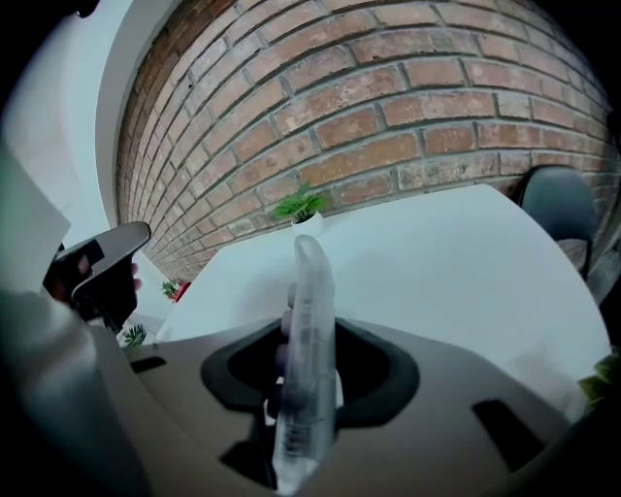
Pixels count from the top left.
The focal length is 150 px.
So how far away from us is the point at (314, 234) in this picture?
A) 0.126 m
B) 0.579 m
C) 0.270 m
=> C
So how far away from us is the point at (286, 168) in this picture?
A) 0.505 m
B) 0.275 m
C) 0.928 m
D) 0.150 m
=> B
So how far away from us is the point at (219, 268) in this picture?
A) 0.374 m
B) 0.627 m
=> A
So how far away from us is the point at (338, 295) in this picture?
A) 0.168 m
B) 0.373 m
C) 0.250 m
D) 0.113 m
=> A
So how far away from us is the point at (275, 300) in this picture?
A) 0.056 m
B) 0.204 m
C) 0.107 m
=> B
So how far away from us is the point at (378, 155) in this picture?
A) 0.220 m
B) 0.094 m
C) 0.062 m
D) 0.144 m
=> A
